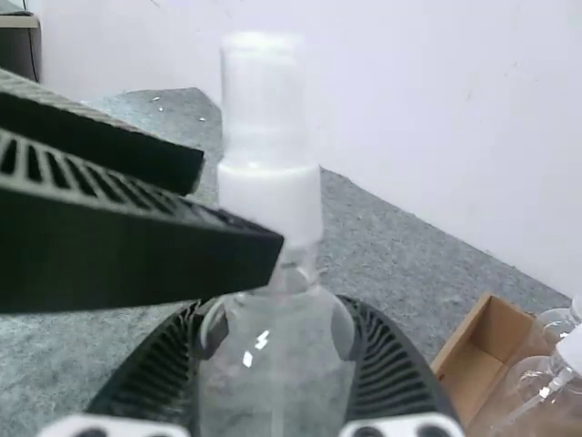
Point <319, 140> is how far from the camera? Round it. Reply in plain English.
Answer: The z-distance from the camera to point <319, 140> is 23 in.
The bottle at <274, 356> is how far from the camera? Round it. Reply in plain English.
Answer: The z-distance from the camera to the bottle at <274, 356> is 4 in.
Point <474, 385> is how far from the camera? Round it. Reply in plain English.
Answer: The z-distance from the camera to point <474, 385> is 13 in.
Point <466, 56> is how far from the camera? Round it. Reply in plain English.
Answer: The z-distance from the camera to point <466, 56> is 17 in.
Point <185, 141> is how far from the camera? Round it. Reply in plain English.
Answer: The z-distance from the camera to point <185, 141> is 23 in.
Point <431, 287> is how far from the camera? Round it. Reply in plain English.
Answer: The z-distance from the camera to point <431, 287> is 15 in.
